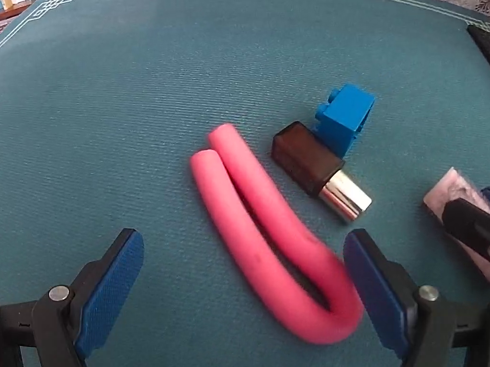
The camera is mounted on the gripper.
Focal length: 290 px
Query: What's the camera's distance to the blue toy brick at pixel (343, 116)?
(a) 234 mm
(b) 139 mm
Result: (b) 139 mm
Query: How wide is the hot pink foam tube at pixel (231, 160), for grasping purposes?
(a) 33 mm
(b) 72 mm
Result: (a) 33 mm
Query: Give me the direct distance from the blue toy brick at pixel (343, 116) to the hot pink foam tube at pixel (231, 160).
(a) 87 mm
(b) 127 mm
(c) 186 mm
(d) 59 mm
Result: (d) 59 mm
